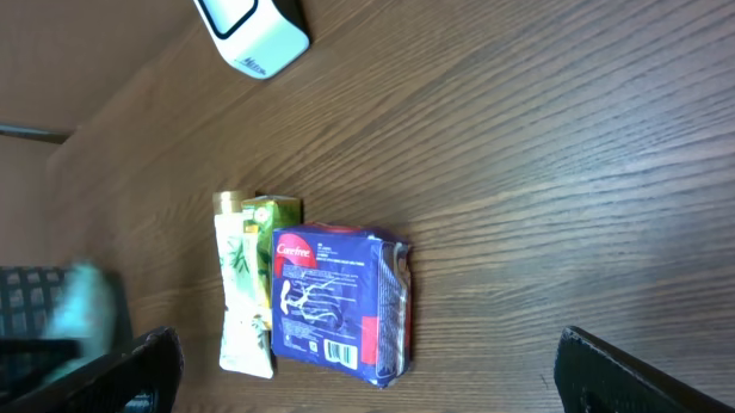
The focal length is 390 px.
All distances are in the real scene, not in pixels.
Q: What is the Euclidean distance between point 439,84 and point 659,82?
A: About 156 mm apart.
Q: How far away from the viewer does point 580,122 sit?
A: Around 274 mm.
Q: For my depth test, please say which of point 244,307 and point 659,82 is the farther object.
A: Point 244,307 lies farther out.
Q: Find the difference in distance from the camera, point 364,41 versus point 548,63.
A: 97 mm more distance.
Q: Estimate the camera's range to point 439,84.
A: The depth is 336 mm.
